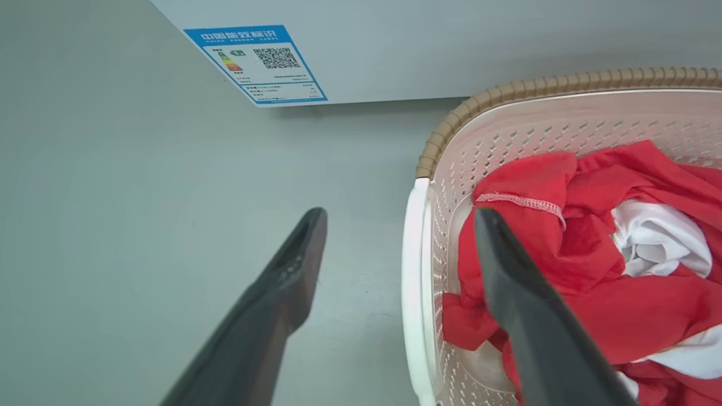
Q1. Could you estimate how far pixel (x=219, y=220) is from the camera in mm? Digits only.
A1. 386

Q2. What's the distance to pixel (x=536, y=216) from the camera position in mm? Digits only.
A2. 242

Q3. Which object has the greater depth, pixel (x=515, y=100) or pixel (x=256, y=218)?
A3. pixel (x=256, y=218)

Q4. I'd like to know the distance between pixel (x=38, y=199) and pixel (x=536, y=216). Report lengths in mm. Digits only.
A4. 505

